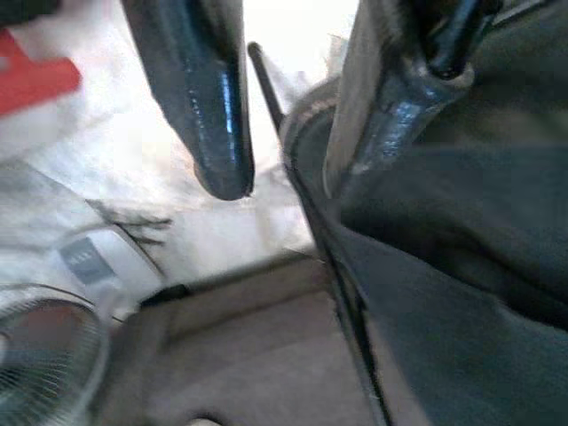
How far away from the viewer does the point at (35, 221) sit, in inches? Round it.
approx. 34 in
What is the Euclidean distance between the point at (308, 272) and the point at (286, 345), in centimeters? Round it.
approx. 21 cm
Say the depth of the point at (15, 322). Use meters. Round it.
approx. 0.63 m
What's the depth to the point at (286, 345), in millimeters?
approx. 640 mm
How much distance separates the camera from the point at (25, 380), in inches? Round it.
approx. 23 in
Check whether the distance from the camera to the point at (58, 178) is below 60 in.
yes
